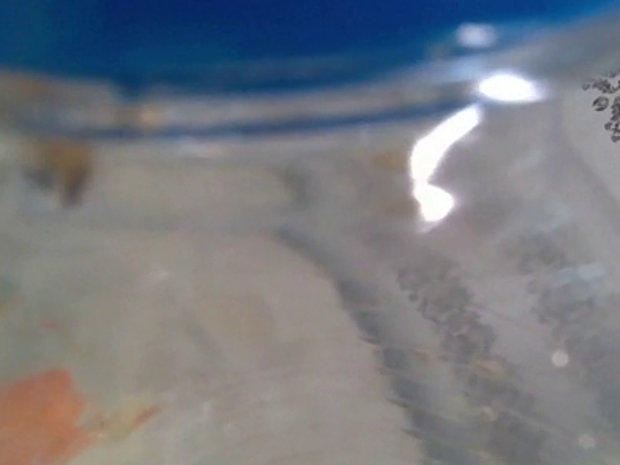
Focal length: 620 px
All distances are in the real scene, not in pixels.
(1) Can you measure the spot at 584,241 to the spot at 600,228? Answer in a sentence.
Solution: It's about 0.8 inches.
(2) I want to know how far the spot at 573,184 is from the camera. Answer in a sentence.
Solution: It's 24.4 inches away.
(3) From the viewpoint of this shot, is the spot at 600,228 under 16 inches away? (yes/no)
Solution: No
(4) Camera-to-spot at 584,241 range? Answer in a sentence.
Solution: It's about 23.8 inches away.
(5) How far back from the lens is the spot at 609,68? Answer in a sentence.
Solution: The camera is 23.4 inches from the spot at 609,68.
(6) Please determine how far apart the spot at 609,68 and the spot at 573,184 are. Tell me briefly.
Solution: Around 4.5 inches, point to point.
